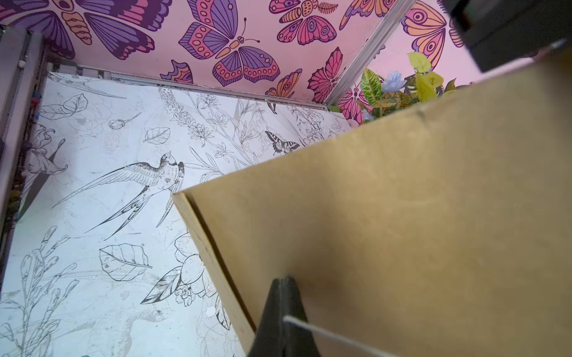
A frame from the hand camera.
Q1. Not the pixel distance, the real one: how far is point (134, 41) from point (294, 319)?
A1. 540 mm

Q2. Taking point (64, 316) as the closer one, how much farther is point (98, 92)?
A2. 135 mm

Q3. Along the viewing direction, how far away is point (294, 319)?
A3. 71 mm

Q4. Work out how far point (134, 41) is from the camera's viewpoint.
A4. 401 mm

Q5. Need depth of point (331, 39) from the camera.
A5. 561 mm

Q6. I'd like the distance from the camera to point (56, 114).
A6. 296 mm

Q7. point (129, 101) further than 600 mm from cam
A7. no

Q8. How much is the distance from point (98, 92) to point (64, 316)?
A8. 313 mm

